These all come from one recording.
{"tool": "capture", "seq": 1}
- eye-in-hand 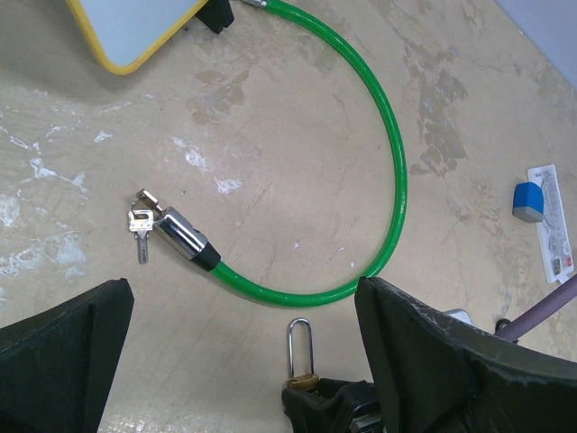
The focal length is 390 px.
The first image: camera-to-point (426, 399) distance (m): 0.096
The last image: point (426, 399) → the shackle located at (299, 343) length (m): 0.276
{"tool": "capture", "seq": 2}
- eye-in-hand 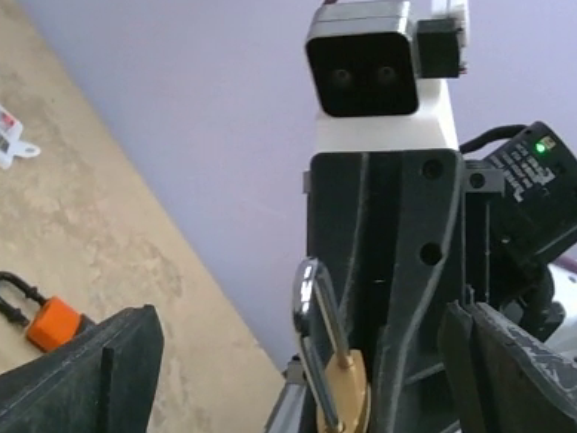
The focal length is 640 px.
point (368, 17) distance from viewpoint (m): 0.240
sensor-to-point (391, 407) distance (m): 0.176
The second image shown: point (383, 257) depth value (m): 0.222
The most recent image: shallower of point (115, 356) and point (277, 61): point (115, 356)
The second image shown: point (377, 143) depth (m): 0.256
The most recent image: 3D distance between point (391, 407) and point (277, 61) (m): 0.649
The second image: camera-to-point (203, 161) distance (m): 0.815
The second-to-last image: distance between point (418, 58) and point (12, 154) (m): 0.451
